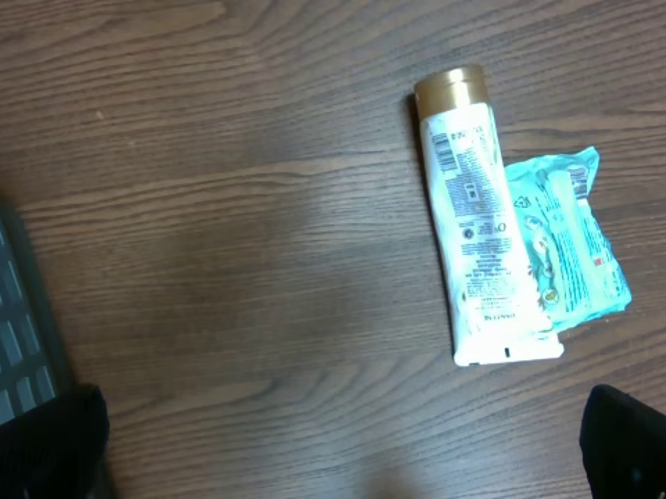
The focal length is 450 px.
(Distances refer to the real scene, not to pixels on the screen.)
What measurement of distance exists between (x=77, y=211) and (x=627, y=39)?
1.424ft

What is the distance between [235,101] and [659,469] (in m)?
0.33

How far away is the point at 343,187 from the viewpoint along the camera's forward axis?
1.115 feet

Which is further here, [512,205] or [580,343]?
[580,343]

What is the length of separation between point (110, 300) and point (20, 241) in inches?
2.93

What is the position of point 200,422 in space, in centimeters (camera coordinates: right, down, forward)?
(-10.4, 13.5, 35.2)

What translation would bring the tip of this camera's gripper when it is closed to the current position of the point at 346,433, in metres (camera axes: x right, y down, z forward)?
(0.011, 0.111, 0.260)

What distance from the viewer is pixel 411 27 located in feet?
1.09

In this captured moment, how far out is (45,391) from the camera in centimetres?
29.0

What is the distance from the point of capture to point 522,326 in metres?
0.32

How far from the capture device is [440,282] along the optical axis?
34.7 cm

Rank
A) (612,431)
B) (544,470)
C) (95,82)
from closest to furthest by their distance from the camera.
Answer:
(612,431) → (95,82) → (544,470)

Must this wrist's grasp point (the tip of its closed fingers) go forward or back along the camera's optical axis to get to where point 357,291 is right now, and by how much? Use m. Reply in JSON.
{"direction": "forward", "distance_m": 0.251}

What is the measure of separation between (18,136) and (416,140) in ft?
0.97

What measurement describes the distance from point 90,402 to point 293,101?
11.13 inches

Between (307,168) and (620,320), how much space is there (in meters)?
0.27

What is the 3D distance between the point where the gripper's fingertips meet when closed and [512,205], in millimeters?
244

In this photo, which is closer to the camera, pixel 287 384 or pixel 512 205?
pixel 512 205

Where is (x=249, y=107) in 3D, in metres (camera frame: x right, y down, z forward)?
(-0.062, -0.105, 0.334)

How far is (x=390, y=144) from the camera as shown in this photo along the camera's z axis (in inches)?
13.30

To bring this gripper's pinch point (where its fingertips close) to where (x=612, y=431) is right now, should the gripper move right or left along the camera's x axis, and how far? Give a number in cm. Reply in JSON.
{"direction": "right", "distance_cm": 4.9}

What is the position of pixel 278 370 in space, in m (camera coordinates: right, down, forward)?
(-0.043, 0.094, 0.350)

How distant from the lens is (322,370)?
35.1 cm

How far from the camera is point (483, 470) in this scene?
36.0 cm

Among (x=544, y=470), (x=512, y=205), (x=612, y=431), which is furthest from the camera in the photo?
(x=544, y=470)

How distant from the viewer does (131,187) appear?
0.34m

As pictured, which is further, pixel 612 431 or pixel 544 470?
pixel 544 470
